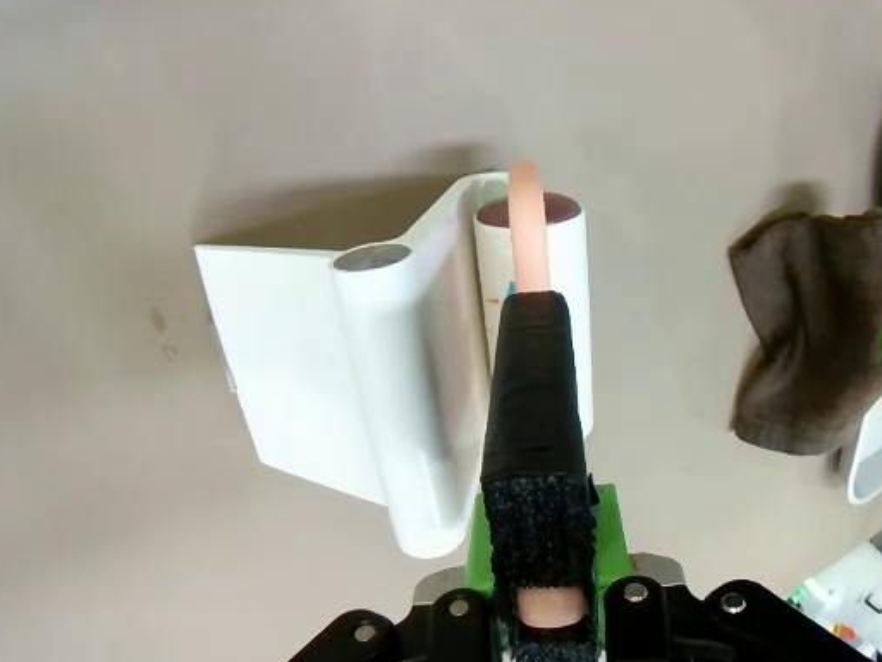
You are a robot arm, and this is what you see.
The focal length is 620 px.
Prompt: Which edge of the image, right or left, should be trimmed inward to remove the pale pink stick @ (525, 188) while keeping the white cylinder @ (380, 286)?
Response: right

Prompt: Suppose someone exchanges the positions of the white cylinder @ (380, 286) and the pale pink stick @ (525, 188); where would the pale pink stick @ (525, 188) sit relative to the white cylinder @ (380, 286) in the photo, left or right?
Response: left

